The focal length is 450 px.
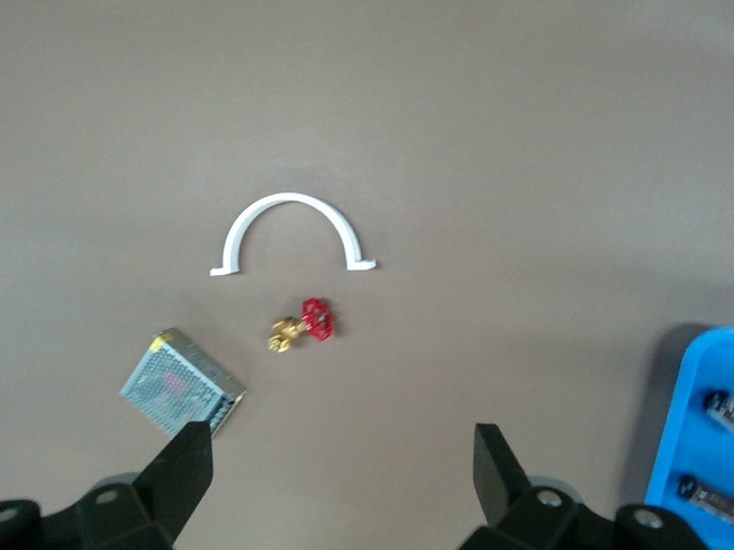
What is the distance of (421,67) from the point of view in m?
0.485

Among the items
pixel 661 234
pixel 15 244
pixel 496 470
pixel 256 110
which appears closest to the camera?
pixel 496 470

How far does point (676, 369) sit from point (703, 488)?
0.122 meters

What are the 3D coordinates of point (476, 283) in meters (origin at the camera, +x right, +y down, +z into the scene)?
(0.120, 0.004, 0.503)

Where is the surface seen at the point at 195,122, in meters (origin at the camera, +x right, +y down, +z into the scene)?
(-0.215, -0.194, 0.543)

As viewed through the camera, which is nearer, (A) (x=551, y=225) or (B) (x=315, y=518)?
(A) (x=551, y=225)

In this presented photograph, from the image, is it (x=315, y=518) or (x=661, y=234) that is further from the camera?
(x=315, y=518)

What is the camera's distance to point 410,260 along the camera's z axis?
0.514m

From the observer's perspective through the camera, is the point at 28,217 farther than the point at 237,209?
Yes

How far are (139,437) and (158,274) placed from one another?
0.770 ft

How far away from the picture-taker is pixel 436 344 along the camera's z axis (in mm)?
520

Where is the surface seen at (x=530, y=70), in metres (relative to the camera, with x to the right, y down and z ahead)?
(0.168, -0.221, 0.465)

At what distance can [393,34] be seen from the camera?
48.7 centimetres

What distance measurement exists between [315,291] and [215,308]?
138 mm

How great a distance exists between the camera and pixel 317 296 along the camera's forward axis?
54.0cm

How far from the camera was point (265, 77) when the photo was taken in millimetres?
520

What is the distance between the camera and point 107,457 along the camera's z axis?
2.069 feet

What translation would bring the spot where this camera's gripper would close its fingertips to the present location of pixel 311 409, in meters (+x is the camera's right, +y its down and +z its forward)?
(-0.065, 0.102, 0.396)

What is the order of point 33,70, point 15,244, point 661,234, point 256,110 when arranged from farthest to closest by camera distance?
point 15,244, point 33,70, point 256,110, point 661,234

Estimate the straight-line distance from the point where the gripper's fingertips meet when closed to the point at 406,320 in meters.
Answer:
0.363

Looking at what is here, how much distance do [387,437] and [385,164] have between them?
0.327 meters

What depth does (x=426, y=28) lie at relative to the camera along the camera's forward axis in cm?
48.0

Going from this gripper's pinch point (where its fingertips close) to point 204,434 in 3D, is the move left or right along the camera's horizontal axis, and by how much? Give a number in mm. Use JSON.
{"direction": "left", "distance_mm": 45}

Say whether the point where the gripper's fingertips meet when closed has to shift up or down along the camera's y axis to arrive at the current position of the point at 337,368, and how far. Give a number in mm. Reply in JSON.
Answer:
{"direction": "down", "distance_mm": 47}

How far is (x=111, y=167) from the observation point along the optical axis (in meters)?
0.572

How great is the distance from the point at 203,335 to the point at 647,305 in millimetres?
526

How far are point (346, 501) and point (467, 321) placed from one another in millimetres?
281
